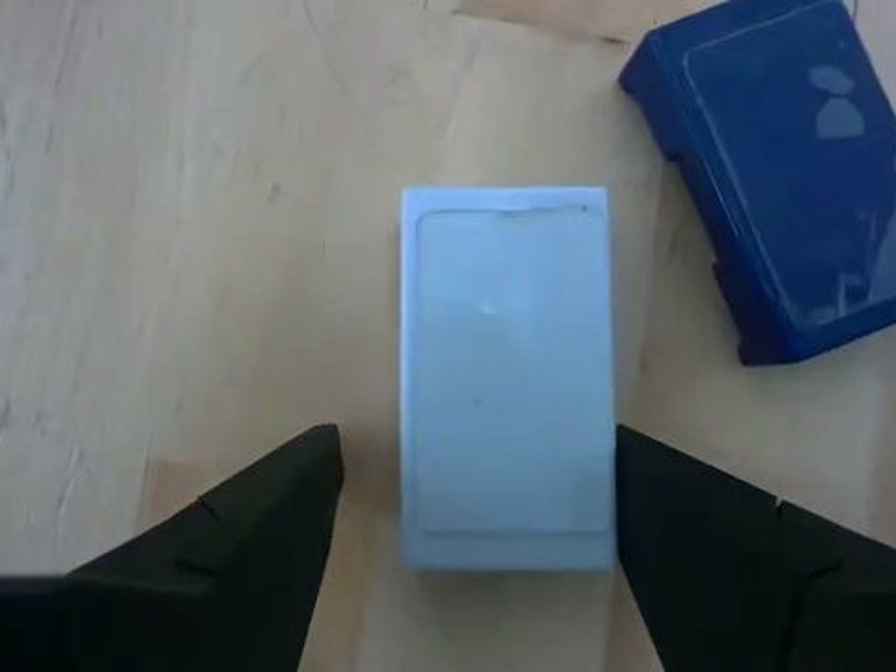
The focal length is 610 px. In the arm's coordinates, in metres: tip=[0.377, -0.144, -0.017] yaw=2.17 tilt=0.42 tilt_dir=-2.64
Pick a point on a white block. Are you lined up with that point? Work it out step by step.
White block: at (508, 346)
Where the gripper would land: (471, 447)
Error right in the image ≈ 0.003 m
Error up in the image ≈ 0.017 m
Image right, in the arm's axes = (cos(yaw), sin(yaw)) = (cos(2.17), sin(2.17)) = (-0.564, 0.826)
Image up, in the arm's axes = (-sin(yaw), cos(yaw)) = (-0.826, -0.564)
Move = error right × image right + error up × image up = 0.003 × (-0.564, 0.826) + 0.017 × (-0.826, -0.564) = (-0.016, -0.007) m
Target = tip + move = (0.377, -0.144) + (-0.016, -0.007) = (0.361, -0.151) m
Length of the move = √((-0.016)² + (-0.007)²) = 0.017 m
Lined up (within 0.02 m)? 0.017 < 0.02, so yes
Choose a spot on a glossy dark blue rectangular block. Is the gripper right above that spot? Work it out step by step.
Glossy dark blue rectangular block: at (749, 77)
Where the gripper would land: (471, 447)
Error right in the image ≈ 0.045 m
Error up in the image ≈ 0.062 m
Image right, in the arm's axes = (cos(yaw), sin(yaw)) = (cos(2.17), sin(2.17)) = (-0.564, 0.826)
Image up, in the arm's axes = (-sin(yaw), cos(yaw)) = (-0.826, -0.564)
Move = error right × image right + error up × image up = 0.045 × (-0.564, 0.826) + 0.062 × (-0.826, -0.564) = (-0.077, 0.002) m
Target = tip + move = (0.377, -0.144) + (-0.077, 0.002) = (0.300, -0.142) m
Length of the move = √((-0.077)² + 0.002²) = 0.077 m
Lined up (within 0.02 m)? 0.077 ≥ 0.02, so no
